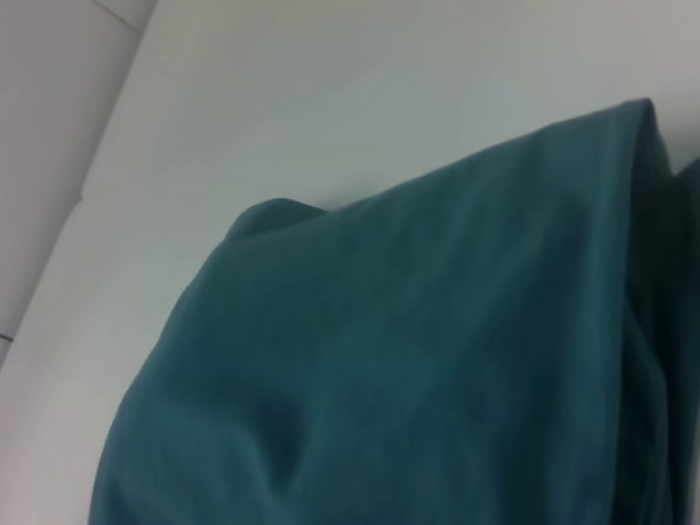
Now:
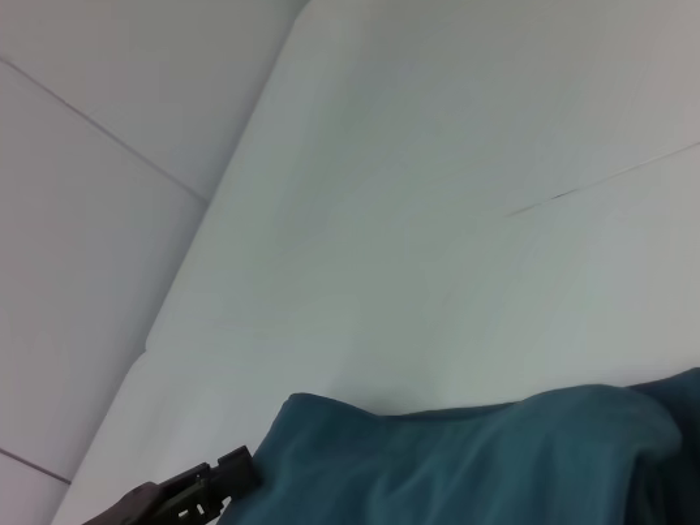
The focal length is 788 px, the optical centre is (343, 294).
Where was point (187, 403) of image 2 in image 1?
[127, 249]
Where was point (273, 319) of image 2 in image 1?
[215, 154]
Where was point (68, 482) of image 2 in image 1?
[10, 339]
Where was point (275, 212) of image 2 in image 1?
[214, 38]
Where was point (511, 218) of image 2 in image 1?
[479, 14]
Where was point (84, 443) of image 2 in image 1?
[24, 299]
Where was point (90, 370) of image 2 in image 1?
[24, 222]
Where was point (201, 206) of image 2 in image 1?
[134, 40]
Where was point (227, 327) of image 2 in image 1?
[167, 167]
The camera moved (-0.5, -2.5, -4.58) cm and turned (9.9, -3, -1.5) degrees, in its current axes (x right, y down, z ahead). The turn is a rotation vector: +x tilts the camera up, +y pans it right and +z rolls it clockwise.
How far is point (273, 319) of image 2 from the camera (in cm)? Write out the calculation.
Match in image 1: (215, 154)
Lens distortion: small
With the camera's turn undone = (215, 154) rotated by (-9.9, 3, 1.5) degrees = (261, 289)
Shift in y = 289 - 319 = -30 px
Pixels from centre = 289 - 294 = -5 px
Depth = (focal length * move down - pixels from centre * move ahead) / shift = (788 * (-2.5) - (-5) * (-4.58)) / (-30) = (-1970 - 22.9) / (-30) = -1992.9 / (-30) = 66.4 cm
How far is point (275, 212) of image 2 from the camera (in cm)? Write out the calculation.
Match in image 1: (214, 38)
Lens distortion: small
With the camera's turn undone = (214, 38) rotated by (-9.9, 3, 1.5) degrees = (265, 181)
Shift in y = 181 - 212 = -31 px
Pixels from centre = 181 - 294 = -113 px
Depth = (focal length * move down - pixels from centre * move ahead) / shift = (788 * (-2.5) - (-113) * (-4.58)) / (-31) = (-1970 - 517.54) / (-31) = -2487.54 / (-31) = 80.2 cm
